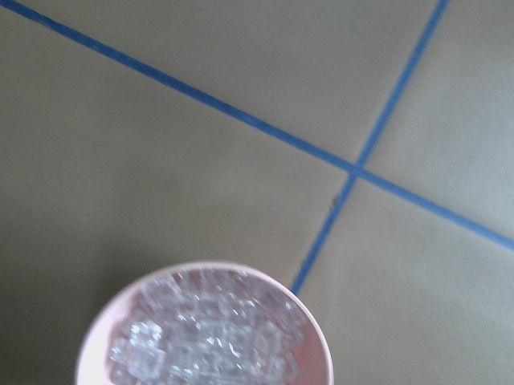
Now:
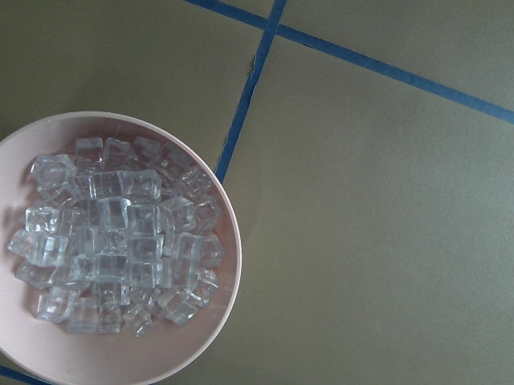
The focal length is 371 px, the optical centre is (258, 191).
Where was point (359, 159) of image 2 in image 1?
[417, 290]
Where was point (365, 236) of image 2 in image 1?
[415, 357]
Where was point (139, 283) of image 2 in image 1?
out of view
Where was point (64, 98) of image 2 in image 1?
[165, 210]
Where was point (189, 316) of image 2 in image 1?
out of view
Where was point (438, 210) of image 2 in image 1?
[479, 340]
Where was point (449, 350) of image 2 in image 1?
out of view
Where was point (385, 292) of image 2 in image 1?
out of view
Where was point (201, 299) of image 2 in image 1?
out of view
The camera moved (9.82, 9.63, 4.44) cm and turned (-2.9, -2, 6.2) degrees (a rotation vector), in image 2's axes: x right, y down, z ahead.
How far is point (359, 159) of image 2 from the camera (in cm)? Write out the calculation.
Match in image 1: (417, 290)
Lens distortion: small
Corrected for the turn = (417, 290) rotated by (2.9, 2, -6.2) degrees = (440, 253)
Parallax in y = 253 − 159 = 94 px
Pixels from centre = 253 − 191 = 62 px
Depth = (focal length × move down − pixels from centre × move ahead) / parallax = (371 × 9.63 − 62 × 4.44) / 94 = (3572.73 − 275.28) / 94 = 3297.45 / 94 = 35.1 cm
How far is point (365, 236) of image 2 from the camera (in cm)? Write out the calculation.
Match in image 1: (415, 357)
Lens distortion: small
Corrected for the turn = (415, 357) rotated by (2.9, 2, -6.2) degrees = (443, 319)
Parallax in y = 319 − 236 = 83 px
Pixels from centre = 319 − 191 = 128 px
Depth = (focal length × move down − pixels from centre × move ahead) / parallax = (371 × 9.63 − 128 × 4.44) / 83 = (3572.73 − 568.32) / 83 = 3004.41 / 83 = 36.2 cm
